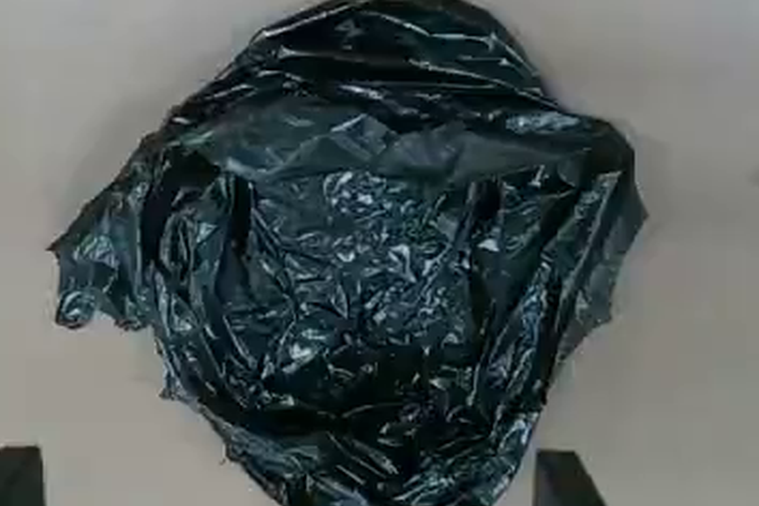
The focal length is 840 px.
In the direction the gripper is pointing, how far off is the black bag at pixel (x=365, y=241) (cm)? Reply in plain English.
Projected onto the approach axis, the distance from the fingertips to the black bag at pixel (x=365, y=241) comes to 44.3 centimeters.

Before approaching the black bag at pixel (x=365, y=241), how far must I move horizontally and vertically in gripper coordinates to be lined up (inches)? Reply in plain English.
To center the black bag at pixel (x=365, y=241) on the tool axis, the gripper moves 0.8 inches right and 1.6 inches down.

